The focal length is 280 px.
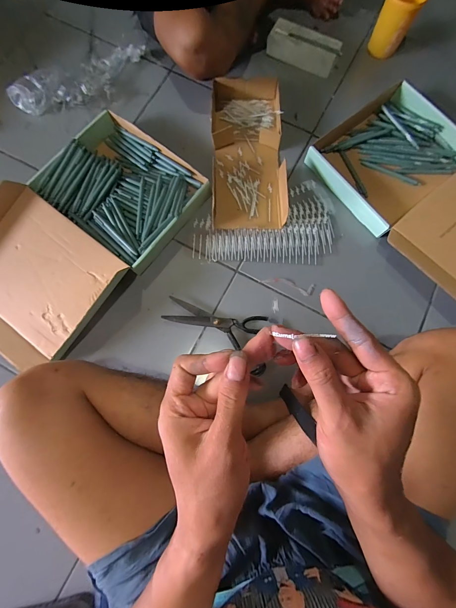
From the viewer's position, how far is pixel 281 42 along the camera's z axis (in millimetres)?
705

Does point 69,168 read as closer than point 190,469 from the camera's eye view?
No

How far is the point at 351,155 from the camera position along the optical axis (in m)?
0.69

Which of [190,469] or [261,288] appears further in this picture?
[261,288]

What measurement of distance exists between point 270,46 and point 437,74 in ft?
1.54

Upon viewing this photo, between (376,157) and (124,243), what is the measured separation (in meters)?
0.62

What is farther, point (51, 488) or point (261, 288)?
point (261, 288)

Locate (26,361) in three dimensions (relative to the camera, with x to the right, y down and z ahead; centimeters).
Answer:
(-40.1, 11.5, 56.0)

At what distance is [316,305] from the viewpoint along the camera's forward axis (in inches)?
23.64

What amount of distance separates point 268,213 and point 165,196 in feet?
0.77

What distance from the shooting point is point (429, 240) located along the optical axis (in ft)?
1.88

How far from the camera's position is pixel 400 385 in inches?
7.66

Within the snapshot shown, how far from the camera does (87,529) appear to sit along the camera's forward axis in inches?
13.89

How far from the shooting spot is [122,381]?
429mm

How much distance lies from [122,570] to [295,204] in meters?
0.70

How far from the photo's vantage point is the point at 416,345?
397 millimetres

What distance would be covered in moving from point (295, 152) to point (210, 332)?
0.48 metres

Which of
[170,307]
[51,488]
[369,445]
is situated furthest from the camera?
[170,307]

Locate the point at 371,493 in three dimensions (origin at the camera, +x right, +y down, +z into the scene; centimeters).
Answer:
(9.8, 12.9, 19.3)

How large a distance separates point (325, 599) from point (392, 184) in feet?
2.47

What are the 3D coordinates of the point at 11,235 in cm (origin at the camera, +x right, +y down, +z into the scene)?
(-45.4, -14.3, 59.3)

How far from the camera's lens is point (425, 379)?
362 millimetres

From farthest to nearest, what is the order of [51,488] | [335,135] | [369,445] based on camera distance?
[335,135] → [51,488] → [369,445]
